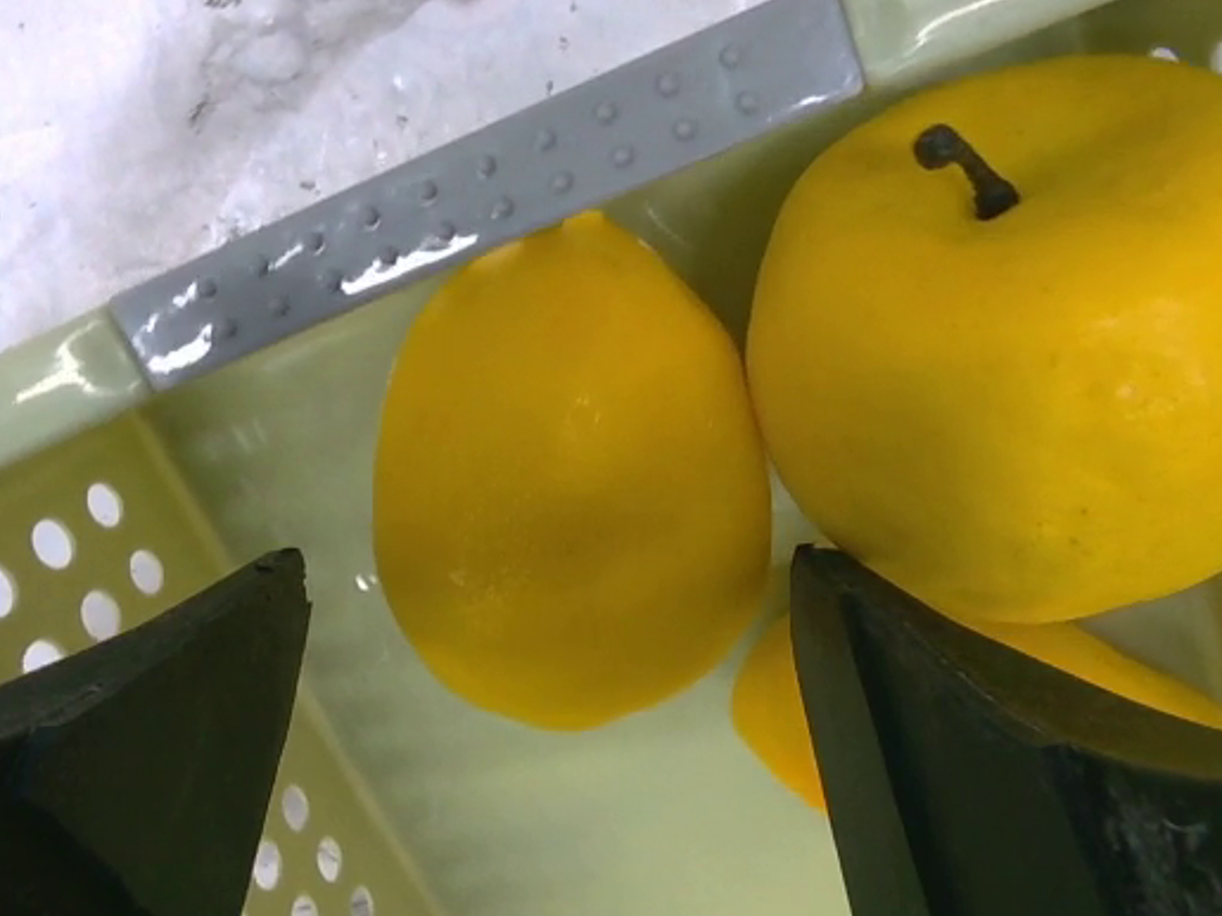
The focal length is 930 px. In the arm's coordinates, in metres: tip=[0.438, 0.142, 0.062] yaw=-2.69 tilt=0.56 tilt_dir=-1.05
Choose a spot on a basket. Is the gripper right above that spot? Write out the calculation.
Basket: pixel (463, 862)
Where the gripper would land: (552, 574)
Error right in the image ≈ -0.029 m
Error up in the image ≈ -0.098 m
Image right, in the arm's axes = (cos(yaw), sin(yaw)) = (cos(-2.69), sin(-2.69)) = (-0.900, -0.436)
Image up, in the arm's axes = (-sin(yaw), cos(yaw)) = (0.436, -0.900)
Move = error right * image right + error up * image up = -0.029 * (-0.900, -0.436) + (-0.098) * (0.436, -0.900) = (-0.017, 0.101) m
Goal = tip + move = (0.438, 0.142) + (-0.017, 0.101) = (0.421, 0.243) m
Distance to move = sqrt((-0.017)^2 + 0.101^2) = 0.102 m
Lined up (within 0.02 m)? 0.102 >= 0.02, so no
